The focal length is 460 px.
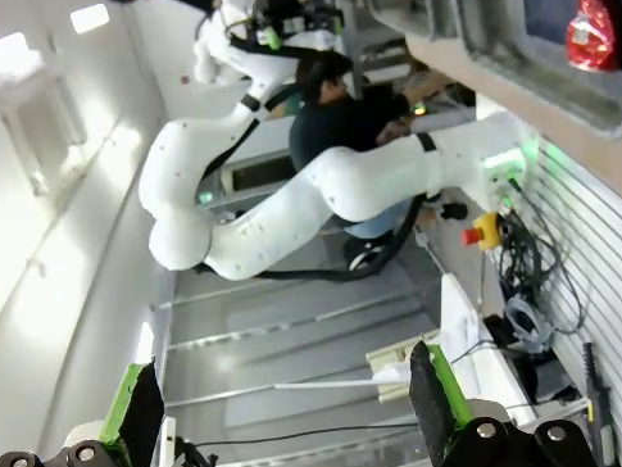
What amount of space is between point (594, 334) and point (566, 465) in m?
0.758

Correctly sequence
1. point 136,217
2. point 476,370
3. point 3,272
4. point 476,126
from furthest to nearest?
1. point 136,217
2. point 3,272
3. point 476,370
4. point 476,126

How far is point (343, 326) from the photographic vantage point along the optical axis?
3993mm

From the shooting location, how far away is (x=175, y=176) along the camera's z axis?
0.829 m

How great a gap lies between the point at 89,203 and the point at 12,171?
896mm

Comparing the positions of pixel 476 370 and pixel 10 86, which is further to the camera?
pixel 10 86

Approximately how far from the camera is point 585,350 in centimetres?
69.3

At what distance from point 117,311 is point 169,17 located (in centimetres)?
357.9

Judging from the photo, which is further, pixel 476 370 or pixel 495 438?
pixel 476 370

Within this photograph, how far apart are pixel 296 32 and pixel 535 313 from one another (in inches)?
27.15

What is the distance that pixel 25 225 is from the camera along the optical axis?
2326 millimetres

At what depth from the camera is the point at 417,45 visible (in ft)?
2.838

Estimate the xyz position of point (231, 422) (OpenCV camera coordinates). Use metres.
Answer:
(-0.590, 1.449, 3.352)

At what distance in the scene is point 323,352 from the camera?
3.814m

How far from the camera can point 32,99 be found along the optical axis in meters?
2.654

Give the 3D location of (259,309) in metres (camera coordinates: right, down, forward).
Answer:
(-0.457, 0.687, 4.162)

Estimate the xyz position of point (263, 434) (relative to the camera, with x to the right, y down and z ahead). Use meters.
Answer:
(-0.337, 1.510, 3.296)

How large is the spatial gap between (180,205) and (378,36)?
1786mm

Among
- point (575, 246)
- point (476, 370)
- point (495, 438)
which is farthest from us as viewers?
point (476, 370)

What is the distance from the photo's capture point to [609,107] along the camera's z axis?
35.0 centimetres

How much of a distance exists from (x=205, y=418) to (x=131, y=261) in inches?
56.27

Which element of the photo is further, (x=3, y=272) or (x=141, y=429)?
(x=3, y=272)

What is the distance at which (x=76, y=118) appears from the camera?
3228 mm
